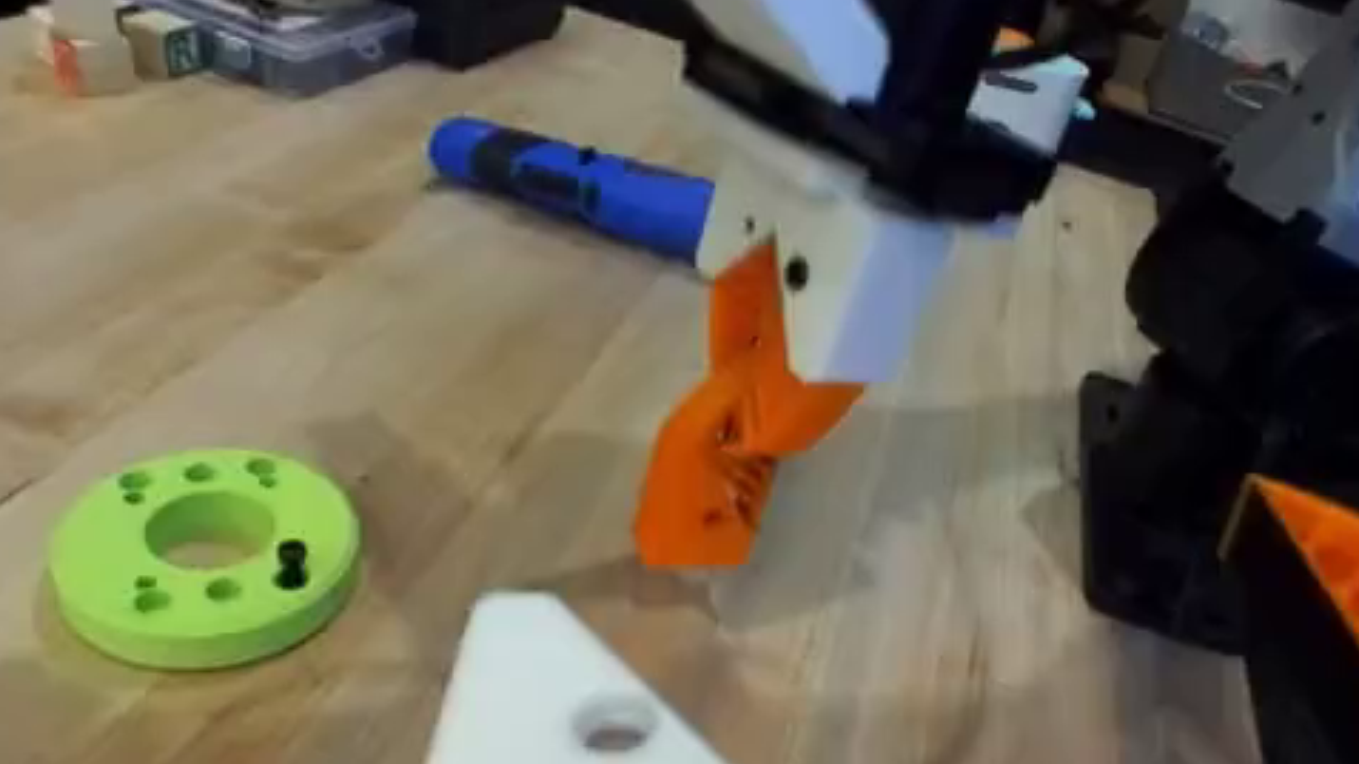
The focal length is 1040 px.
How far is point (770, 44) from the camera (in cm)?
25.1
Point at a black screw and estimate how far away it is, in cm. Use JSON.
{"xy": [292, 560], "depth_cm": 32.3}
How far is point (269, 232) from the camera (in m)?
0.521
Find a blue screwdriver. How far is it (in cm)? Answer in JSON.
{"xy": [574, 183], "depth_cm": 57.8}
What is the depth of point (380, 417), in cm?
42.7
